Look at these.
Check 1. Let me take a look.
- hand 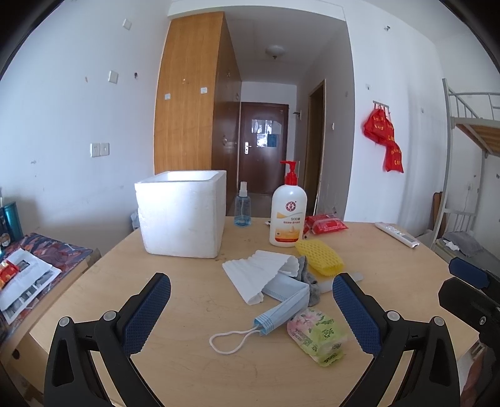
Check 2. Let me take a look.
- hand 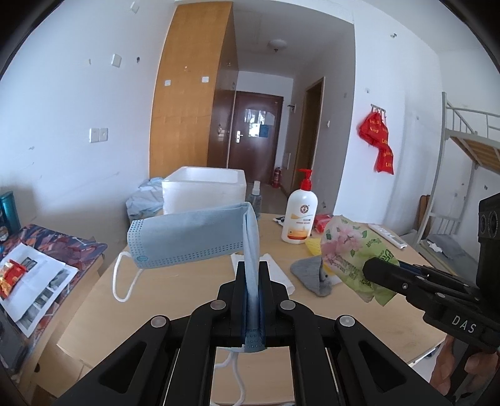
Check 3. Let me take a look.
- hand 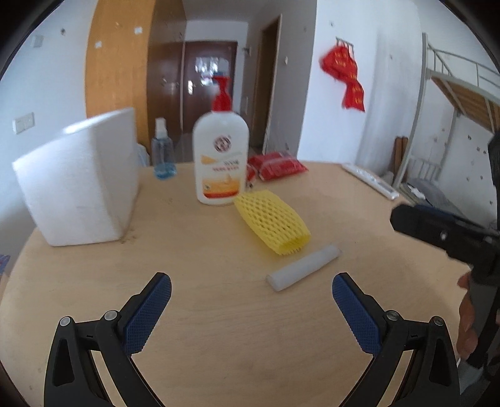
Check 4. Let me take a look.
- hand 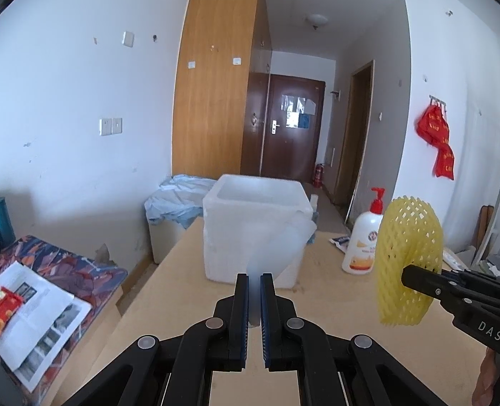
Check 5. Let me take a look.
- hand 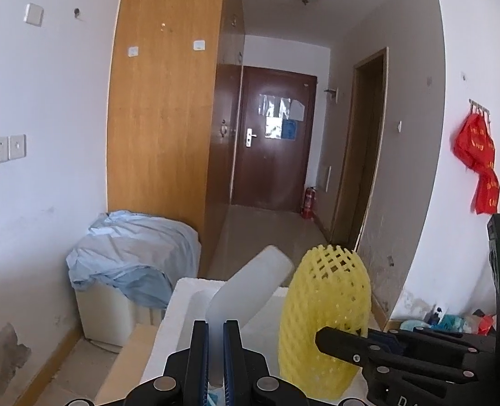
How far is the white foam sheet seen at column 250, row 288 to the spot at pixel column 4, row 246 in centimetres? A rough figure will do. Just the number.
99

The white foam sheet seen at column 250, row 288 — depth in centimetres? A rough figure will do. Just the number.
14

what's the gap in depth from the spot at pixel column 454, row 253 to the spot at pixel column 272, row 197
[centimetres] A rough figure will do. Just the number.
263

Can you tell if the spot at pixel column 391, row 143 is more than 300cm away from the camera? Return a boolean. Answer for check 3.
False

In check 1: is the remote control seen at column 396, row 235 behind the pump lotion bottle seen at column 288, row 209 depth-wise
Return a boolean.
True

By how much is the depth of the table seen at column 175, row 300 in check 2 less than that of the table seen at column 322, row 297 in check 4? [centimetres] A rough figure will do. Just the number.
8

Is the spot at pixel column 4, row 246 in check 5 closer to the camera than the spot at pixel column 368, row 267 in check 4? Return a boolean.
False

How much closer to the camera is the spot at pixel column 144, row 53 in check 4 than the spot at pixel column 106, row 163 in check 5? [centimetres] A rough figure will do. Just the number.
41

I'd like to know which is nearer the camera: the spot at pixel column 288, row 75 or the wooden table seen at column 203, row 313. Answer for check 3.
wooden table seen at column 203, row 313

